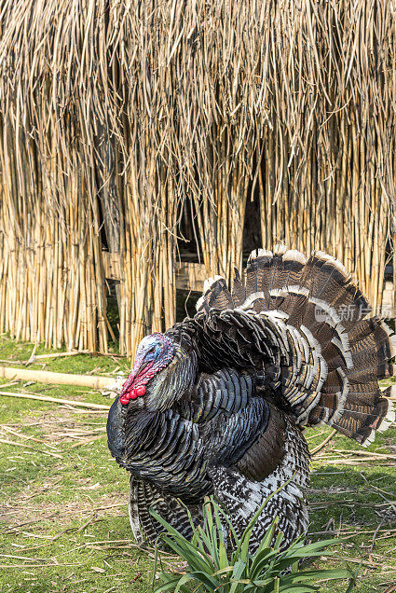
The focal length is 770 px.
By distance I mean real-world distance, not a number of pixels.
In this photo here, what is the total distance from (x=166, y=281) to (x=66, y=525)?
85.1 inches

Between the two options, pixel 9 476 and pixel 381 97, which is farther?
pixel 381 97

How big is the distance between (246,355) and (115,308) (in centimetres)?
371

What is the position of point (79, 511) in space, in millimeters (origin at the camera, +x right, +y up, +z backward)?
(-544, -988, -3537)

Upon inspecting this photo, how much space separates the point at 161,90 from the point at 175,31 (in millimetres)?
360

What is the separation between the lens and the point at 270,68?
15.4ft

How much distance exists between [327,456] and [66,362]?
2.22 m

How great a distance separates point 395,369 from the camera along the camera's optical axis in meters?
3.14

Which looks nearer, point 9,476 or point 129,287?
point 9,476

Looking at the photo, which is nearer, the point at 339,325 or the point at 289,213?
the point at 339,325

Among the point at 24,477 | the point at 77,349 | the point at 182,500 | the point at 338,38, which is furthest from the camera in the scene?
the point at 77,349

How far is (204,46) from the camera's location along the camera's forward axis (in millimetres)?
4692

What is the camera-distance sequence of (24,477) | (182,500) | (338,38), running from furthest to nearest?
1. (338,38)
2. (24,477)
3. (182,500)

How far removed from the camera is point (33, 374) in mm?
5209

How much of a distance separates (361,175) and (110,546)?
283cm

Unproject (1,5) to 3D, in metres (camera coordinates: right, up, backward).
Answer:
(-1.33, 1.98, -5.30)

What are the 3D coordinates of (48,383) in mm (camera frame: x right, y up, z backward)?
(-1000, -585, -5178)

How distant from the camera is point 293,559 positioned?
8.43 ft

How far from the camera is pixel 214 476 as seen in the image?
2807 mm

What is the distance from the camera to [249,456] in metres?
2.88

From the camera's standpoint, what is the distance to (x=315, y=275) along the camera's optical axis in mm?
3249

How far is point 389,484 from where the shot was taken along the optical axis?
3685 millimetres

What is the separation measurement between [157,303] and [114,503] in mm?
1921
